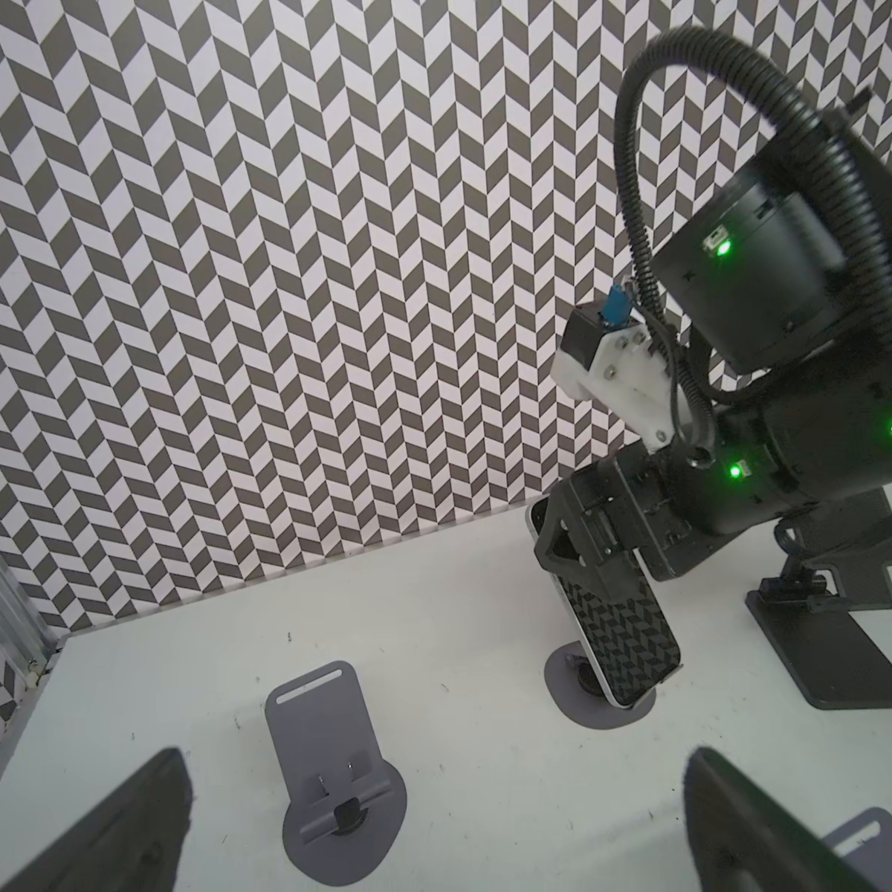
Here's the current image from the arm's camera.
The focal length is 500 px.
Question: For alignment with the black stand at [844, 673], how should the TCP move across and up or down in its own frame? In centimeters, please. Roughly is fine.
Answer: 32 centimeters to the right, then 20 centimeters down

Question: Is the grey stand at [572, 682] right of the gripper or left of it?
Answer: right

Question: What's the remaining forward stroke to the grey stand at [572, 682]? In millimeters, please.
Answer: 230 millimeters

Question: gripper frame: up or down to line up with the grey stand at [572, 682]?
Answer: down

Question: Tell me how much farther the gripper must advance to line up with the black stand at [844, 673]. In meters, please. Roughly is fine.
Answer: 0.21 meters

